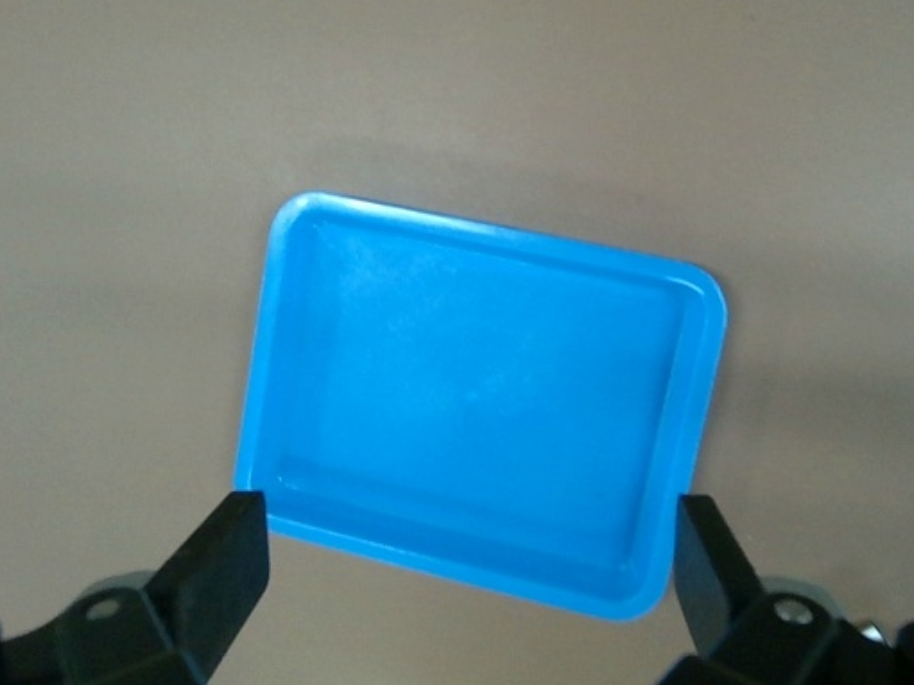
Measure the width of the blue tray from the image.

0.332 metres.

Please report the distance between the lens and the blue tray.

0.529 metres.

